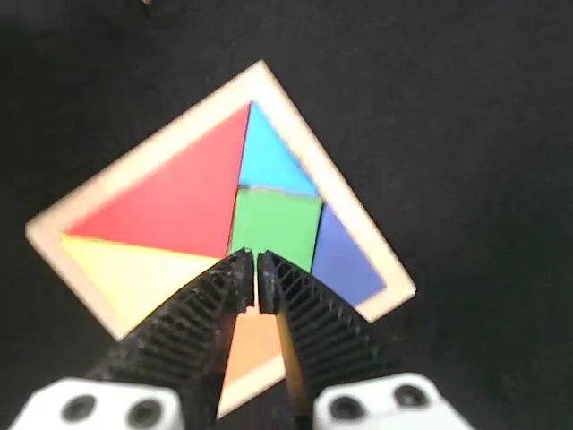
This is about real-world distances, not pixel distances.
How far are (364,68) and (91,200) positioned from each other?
12.5 cm

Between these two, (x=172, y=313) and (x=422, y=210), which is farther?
(x=422, y=210)

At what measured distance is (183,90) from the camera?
0.546 feet

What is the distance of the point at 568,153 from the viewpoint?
0.184 metres

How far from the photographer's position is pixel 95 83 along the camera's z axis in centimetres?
16.4

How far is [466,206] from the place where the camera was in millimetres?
185

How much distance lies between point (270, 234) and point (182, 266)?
41 millimetres

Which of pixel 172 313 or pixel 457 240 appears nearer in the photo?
pixel 172 313

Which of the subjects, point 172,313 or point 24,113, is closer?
point 172,313

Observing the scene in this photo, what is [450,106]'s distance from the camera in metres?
0.176

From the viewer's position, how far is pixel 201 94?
16.7 cm

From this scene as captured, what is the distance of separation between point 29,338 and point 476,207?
0.209 m

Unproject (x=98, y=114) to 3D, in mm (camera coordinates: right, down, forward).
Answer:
(-74, -39, 166)

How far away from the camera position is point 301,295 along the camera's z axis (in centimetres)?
10.9

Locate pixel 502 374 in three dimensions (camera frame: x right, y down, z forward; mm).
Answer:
(110, 82, 203)

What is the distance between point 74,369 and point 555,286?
0.750 feet

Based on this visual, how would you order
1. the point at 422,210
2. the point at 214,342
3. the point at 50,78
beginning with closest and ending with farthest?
the point at 214,342
the point at 50,78
the point at 422,210

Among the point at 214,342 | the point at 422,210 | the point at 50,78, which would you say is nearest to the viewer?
the point at 214,342

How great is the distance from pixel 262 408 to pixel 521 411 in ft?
0.436

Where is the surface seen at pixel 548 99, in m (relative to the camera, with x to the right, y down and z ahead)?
(0.117, -0.048, 0.178)

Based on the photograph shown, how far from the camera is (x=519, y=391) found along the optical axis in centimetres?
20.6

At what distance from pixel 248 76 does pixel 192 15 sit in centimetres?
3.2

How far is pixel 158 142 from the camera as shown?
6.44 inches
